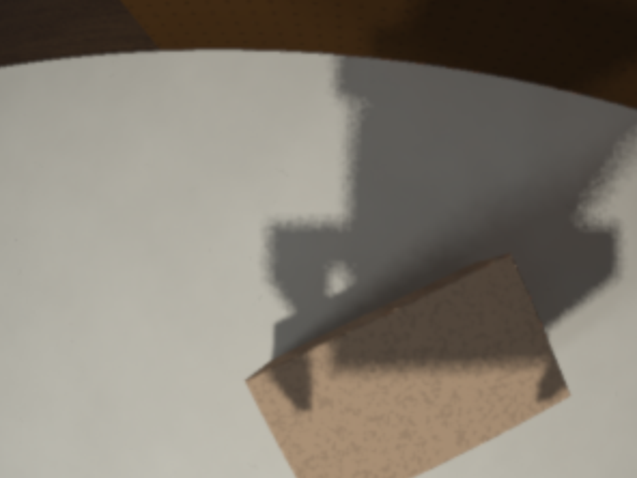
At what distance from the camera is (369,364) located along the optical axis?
18.4 centimetres

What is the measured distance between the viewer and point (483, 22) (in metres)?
0.523

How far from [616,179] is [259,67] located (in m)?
0.219

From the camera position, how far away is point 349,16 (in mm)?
564

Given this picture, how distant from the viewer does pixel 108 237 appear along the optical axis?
266 millimetres

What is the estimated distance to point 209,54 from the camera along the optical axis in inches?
10.75

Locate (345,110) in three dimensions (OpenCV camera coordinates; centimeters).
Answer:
(1.4, -7.1, 26.2)

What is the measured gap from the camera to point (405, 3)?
516mm

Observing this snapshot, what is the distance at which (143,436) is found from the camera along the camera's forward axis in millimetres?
251

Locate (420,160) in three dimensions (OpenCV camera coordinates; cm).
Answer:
(5.4, -4.3, 25.5)

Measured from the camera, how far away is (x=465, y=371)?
0.592 feet
